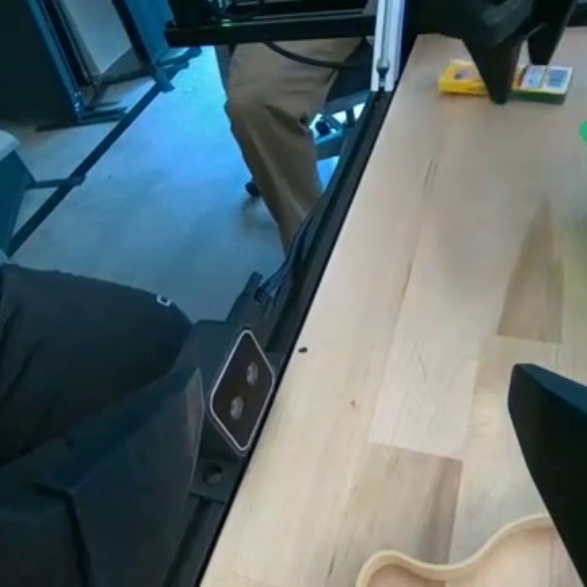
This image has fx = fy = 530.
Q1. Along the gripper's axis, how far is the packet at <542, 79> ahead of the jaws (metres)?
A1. About 0.334 meters.

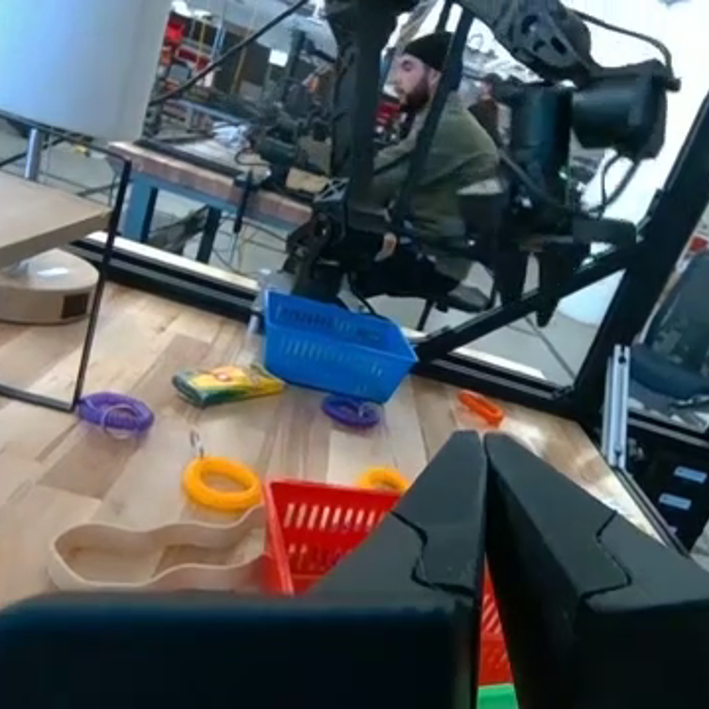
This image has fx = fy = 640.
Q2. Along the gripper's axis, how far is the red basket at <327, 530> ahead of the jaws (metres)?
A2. About 0.212 meters.

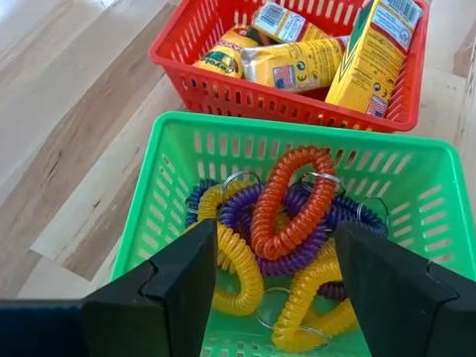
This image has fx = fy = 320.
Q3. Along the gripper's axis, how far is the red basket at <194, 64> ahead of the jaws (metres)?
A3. About 0.114 meters.

